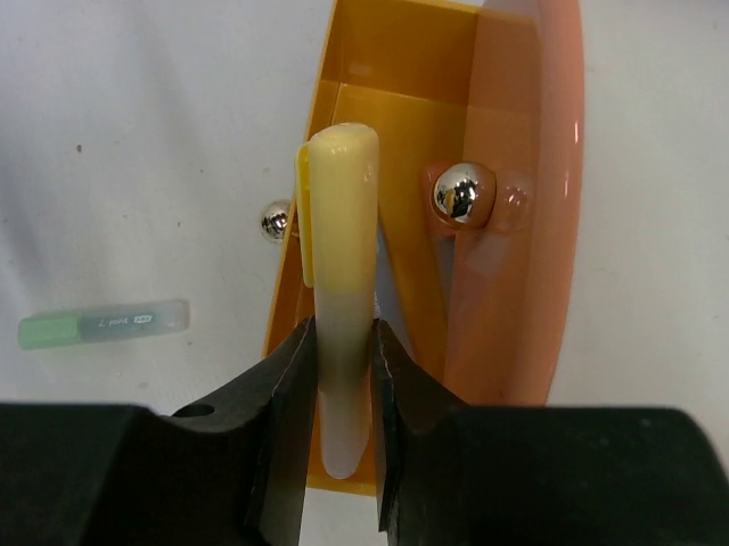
Quick one: is the green highlighter under 2 inches wide? Return a boolean.
Answer:
true
What is the longest dimension of the green highlighter? Tell me briefly.
Answer:
My estimate is 4.7 inches.
When you look at this photo, can you tell me which of the two, the yellow marker or the green highlighter, is positioned farther away from the camera that took it? Tell me briefly.
Answer:
That would be the green highlighter.
distance from camera to the shiny metal stud located at (275, 216)? Tell me briefly.
Answer:
Looks like 8.2 inches.
How far is the shiny metal stud located at (275, 216) located from the yellow marker located at (337, 164)? Tell me briefly.
Answer:
Somewhere around 4.4 inches.
